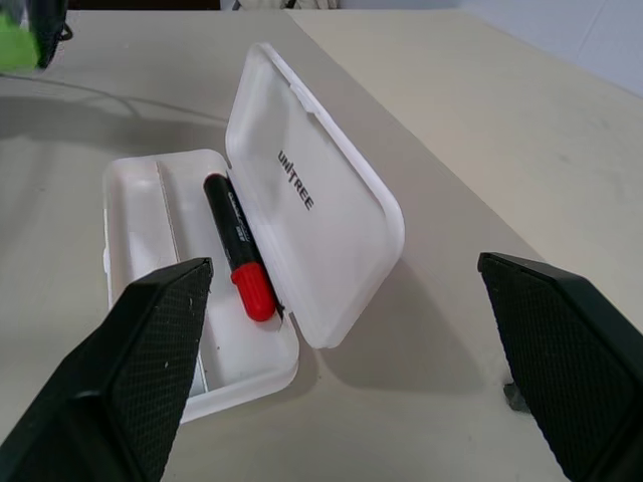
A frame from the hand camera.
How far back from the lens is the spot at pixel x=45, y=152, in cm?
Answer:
About 30.8cm from the camera.
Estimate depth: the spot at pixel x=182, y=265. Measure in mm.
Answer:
It's roughly 92mm from the lens.
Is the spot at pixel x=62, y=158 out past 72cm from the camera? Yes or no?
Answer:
no
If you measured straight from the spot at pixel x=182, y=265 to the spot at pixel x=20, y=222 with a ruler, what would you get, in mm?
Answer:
The distance is about 224mm.
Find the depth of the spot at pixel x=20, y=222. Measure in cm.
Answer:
Depth: 25.0cm.
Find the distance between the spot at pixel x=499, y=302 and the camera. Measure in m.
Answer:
Approximately 0.093m.
